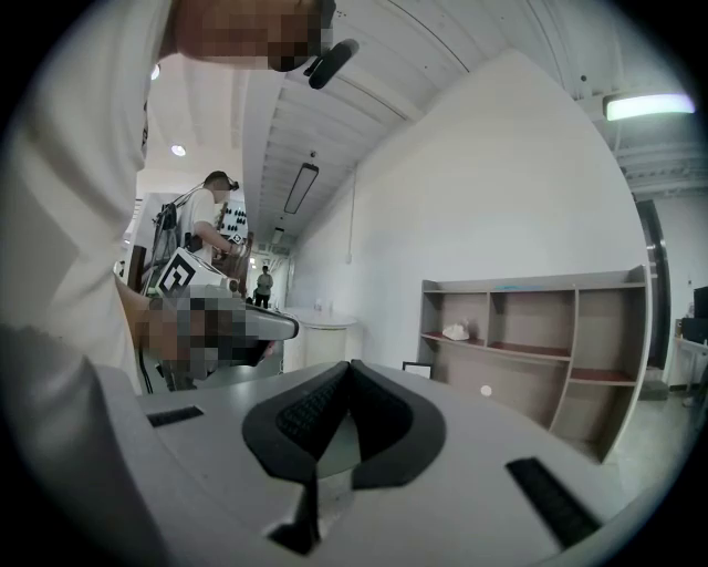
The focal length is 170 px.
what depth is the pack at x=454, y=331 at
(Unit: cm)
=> 63
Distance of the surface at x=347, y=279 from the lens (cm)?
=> 171
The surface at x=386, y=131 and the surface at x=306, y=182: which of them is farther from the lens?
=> surface at x=306, y=182
